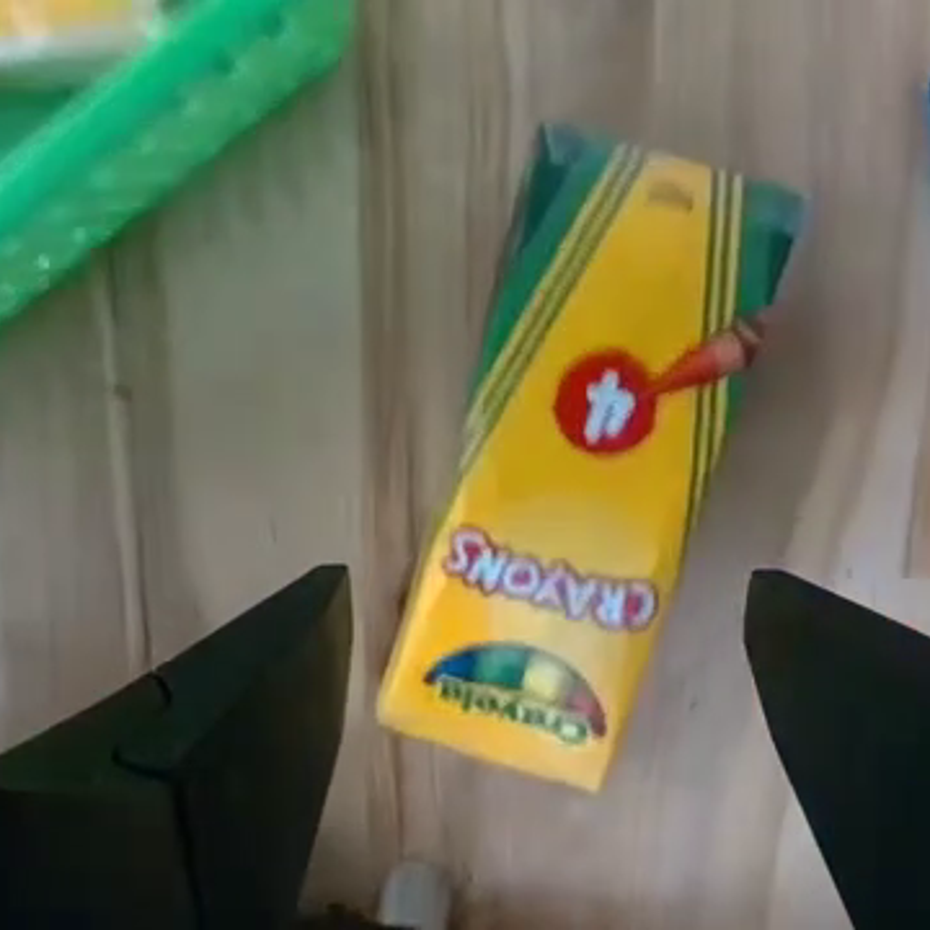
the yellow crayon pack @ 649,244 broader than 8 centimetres No
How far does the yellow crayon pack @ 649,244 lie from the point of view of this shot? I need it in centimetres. 11.4 centimetres
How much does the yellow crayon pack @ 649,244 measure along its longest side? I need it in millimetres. 94 millimetres
